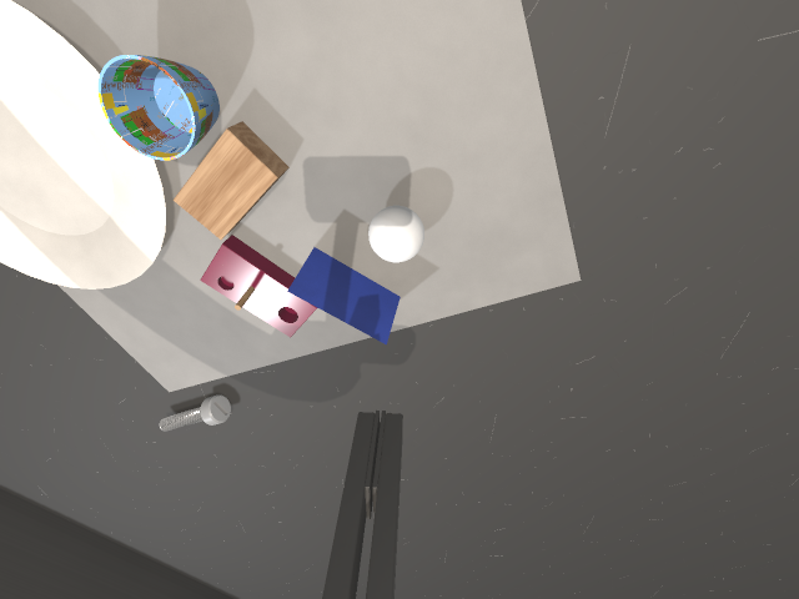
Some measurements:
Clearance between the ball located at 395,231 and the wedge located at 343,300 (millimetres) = 39
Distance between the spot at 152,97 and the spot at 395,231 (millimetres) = 178
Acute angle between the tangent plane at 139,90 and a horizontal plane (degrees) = 79
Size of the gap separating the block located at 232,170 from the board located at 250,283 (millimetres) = 7
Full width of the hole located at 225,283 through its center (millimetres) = 14
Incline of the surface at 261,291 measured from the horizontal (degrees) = 0
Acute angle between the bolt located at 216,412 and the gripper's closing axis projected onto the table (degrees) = 26
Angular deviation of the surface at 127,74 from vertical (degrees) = 9
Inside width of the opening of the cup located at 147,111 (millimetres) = 52
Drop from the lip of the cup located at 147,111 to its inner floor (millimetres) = 38
